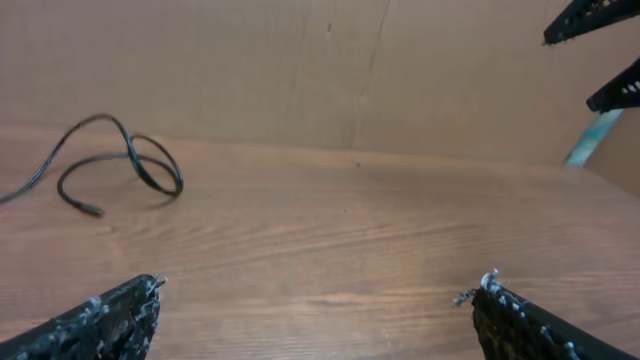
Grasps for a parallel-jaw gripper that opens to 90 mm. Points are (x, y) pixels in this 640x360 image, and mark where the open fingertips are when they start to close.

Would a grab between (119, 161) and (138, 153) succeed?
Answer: Yes

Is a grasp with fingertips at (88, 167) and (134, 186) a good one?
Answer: No

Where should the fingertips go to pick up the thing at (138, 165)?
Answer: [[120, 173], [145, 161]]

